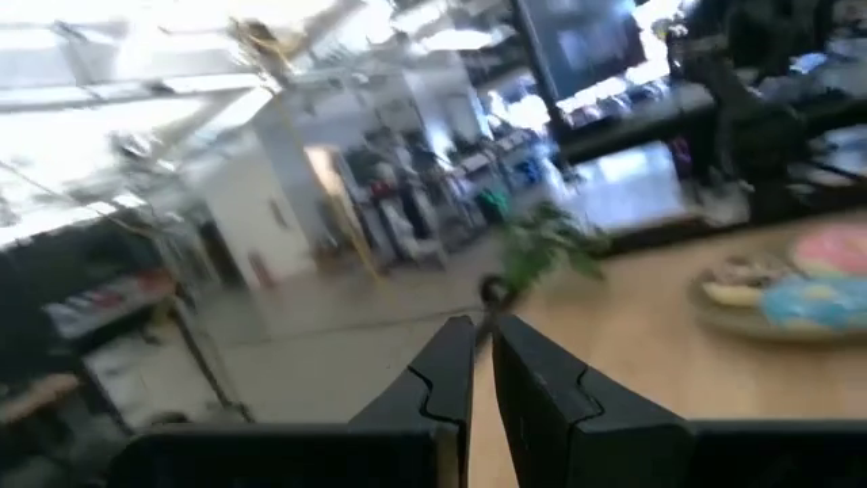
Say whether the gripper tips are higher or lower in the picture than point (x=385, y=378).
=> Higher
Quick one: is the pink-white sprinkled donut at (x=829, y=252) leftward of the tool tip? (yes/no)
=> No
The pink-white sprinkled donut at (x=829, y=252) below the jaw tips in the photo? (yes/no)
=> No
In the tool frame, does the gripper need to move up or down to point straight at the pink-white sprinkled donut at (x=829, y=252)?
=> Down
